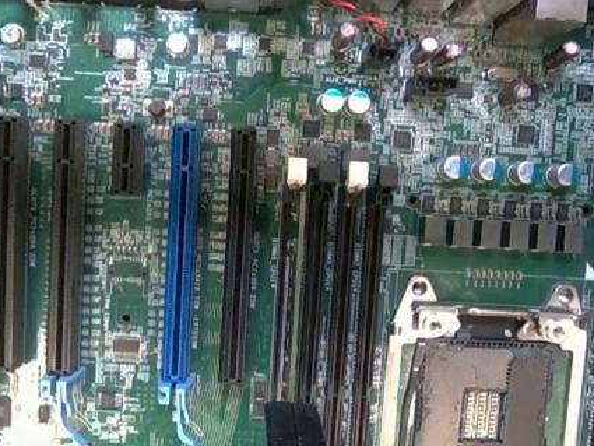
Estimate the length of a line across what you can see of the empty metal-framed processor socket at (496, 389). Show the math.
Real size ≈ 7.8 cm
Endpoints: (384, 381), (582, 396)
Apparent size = √((582 − 384)² + (396 − 381)²) = 199 px
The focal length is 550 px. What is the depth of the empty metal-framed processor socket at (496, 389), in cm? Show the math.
Distance = focal length × real size ÷ apparent size = 550 × 7.8 ÷ 199 = 21.6 cm
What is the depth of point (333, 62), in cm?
19.9
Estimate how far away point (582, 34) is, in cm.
19.9
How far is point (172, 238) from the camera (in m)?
0.196
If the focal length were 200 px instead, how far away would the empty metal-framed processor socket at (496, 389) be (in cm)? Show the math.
Distance = focal length × real size ÷ apparent size = 200 × 7.8 ÷ 199 = 7.8 cm
